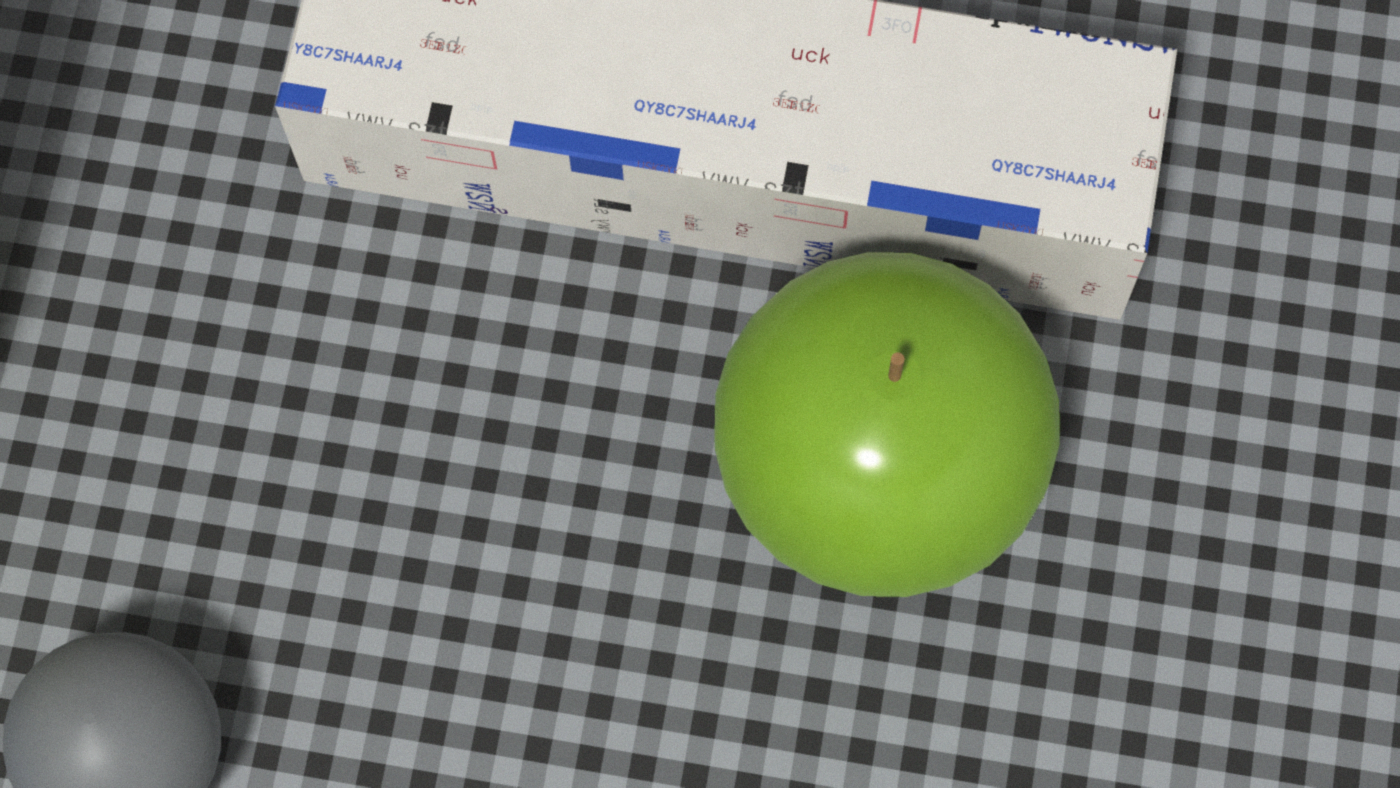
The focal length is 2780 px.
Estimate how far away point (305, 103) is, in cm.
57.5
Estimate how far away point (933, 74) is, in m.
0.576
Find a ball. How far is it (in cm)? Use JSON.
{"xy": [112, 718], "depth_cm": 53.7}
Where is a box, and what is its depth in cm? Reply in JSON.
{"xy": [752, 128], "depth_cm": 57.2}
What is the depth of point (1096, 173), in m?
0.569
